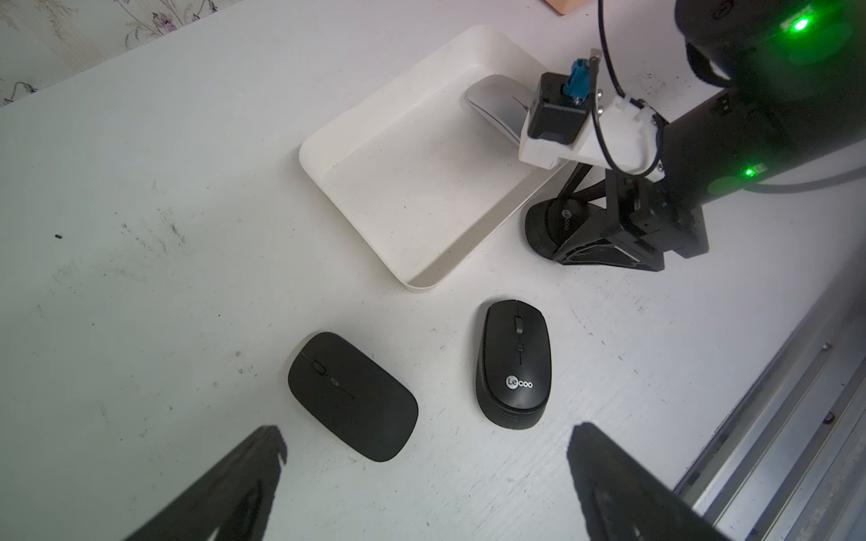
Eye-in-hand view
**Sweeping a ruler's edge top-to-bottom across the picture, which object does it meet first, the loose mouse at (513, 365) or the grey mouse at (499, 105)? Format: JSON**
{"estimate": "the grey mouse"}

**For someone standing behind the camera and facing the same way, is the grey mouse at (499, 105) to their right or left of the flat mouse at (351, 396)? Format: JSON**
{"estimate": "right"}

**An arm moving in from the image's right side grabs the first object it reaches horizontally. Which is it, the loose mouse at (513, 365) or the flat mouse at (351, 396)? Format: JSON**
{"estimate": "the loose mouse"}

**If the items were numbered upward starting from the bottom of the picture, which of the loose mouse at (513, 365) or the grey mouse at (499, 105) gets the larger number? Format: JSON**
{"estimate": "the grey mouse"}

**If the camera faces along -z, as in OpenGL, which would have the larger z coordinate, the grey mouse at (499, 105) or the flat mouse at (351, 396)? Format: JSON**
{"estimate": "the flat mouse"}

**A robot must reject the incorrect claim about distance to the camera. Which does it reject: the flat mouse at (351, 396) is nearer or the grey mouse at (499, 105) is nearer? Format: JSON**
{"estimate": "the grey mouse is nearer"}

